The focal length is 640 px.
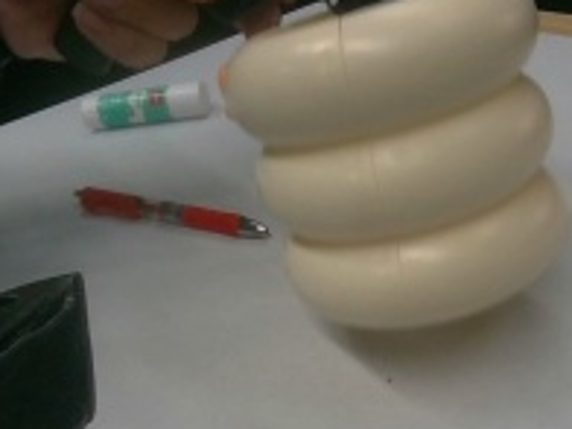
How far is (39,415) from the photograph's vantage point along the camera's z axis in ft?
0.237

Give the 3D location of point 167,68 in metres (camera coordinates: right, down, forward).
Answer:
(-0.109, -0.136, 0.617)

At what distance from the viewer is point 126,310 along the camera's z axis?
0.304 m

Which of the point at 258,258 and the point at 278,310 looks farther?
the point at 258,258

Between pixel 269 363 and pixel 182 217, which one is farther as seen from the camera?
pixel 182 217

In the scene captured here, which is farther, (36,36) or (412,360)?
(36,36)

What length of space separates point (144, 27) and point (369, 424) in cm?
17.2

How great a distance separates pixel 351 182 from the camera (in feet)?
0.620

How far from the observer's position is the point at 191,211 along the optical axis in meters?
0.352

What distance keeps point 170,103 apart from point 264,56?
308 millimetres

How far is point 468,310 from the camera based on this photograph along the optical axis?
0.201 metres

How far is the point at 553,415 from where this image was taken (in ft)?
0.661

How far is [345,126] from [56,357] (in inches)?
5.00

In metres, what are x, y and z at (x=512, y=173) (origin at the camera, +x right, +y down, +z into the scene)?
(0.069, -0.012, 0.190)

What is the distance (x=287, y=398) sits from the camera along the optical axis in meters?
0.235

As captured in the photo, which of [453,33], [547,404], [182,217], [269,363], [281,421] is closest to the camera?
[453,33]

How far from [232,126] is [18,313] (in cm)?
39.9

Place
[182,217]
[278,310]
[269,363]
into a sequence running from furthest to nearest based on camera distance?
[182,217] → [278,310] → [269,363]

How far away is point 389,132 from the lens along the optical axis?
18.7 cm

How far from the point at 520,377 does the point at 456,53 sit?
0.383 feet

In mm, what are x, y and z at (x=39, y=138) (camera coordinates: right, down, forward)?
(-194, -59, 525)

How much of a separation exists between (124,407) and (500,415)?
144mm

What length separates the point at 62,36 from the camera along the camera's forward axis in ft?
0.883
